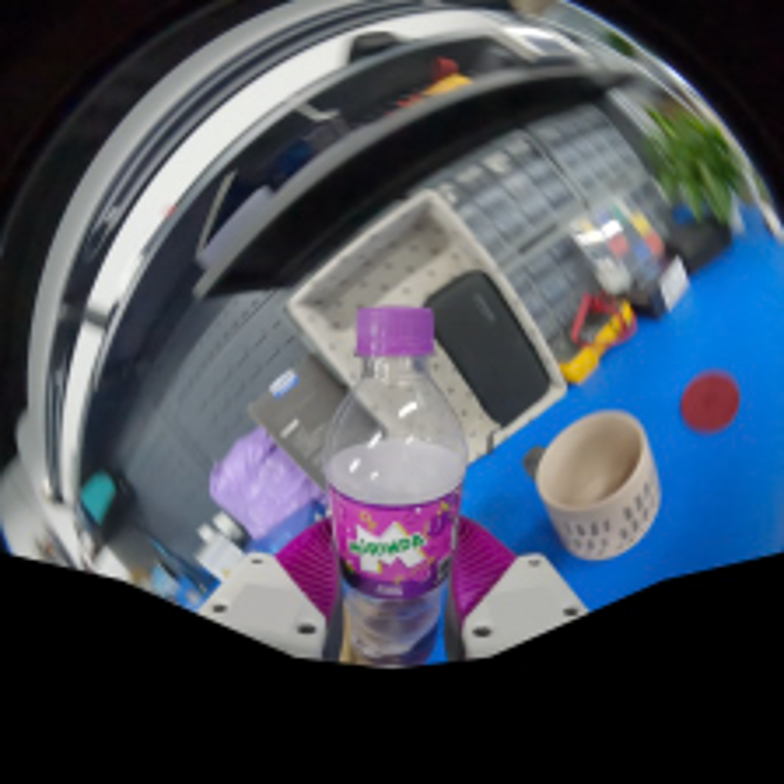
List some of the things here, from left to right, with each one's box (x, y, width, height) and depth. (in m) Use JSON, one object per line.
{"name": "purple plastic bag", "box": [210, 427, 116, 112], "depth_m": 0.487}
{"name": "white plastic basket", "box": [287, 192, 280, 270], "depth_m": 0.423}
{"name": "black case", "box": [427, 273, 123, 154], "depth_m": 0.383}
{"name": "beige mug", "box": [525, 410, 137, 150], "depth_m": 0.223}
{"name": "yellow red tool", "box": [560, 301, 77, 84], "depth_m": 0.384}

